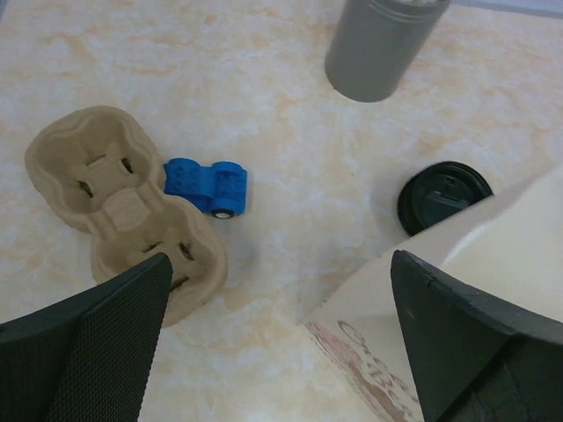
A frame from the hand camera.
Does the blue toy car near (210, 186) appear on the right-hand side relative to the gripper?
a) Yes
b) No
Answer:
b) No
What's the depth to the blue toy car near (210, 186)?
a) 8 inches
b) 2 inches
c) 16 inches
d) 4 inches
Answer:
c) 16 inches
